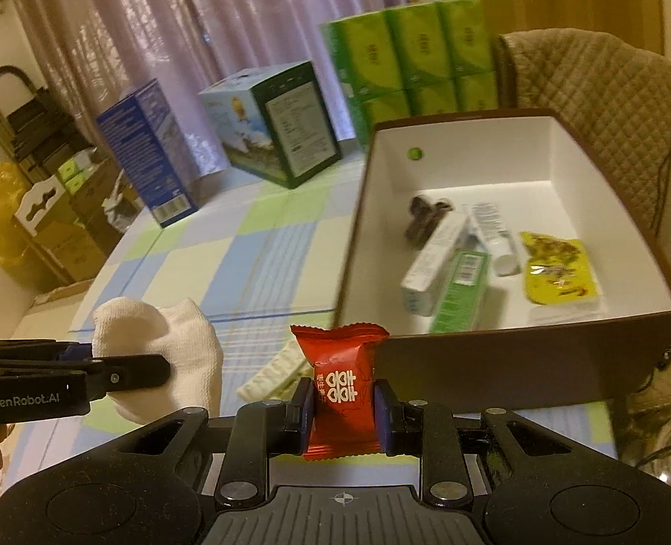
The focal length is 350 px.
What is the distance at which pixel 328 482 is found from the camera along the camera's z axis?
0.854ft

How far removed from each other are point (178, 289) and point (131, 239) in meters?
0.308

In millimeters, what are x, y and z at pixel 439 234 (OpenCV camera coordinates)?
(111, -42, 376)

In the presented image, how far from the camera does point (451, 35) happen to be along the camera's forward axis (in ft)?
1.450

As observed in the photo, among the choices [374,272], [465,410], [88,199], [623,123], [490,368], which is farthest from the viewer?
[88,199]

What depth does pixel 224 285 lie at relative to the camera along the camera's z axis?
49.3cm

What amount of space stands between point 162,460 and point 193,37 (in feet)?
5.521

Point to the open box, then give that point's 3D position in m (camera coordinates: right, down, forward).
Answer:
(511,348), at (0.105, 0.044, 0.194)

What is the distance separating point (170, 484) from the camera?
0.053 meters

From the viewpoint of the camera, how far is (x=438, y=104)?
20.31 inches

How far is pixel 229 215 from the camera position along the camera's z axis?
2.077 feet

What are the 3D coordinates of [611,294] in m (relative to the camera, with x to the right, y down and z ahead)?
(0.268, 0.015, 0.274)

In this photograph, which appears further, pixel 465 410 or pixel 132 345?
pixel 465 410

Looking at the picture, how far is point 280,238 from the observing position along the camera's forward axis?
53.1 cm

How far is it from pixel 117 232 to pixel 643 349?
158.5 centimetres

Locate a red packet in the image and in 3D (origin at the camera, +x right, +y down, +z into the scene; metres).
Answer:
(339,382), at (0.001, 0.042, 0.133)

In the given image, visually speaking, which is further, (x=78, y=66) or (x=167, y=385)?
(x=78, y=66)

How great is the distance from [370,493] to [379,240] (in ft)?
1.062

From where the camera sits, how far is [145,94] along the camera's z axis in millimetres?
561
